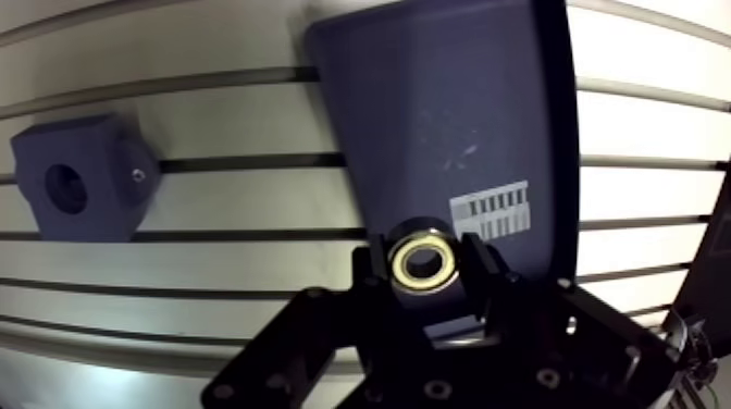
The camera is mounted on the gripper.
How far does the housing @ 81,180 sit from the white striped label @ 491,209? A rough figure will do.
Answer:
~26 centimetres
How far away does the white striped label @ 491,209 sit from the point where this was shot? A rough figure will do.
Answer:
~25 centimetres
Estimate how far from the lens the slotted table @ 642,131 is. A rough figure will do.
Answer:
~23 centimetres
